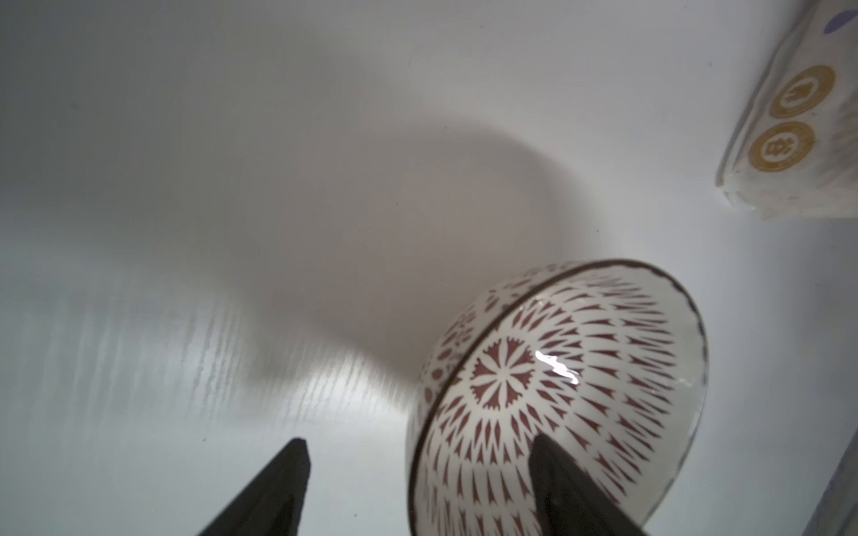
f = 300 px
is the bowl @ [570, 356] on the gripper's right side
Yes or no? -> yes
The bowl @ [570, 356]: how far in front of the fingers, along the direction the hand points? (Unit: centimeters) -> 3.8
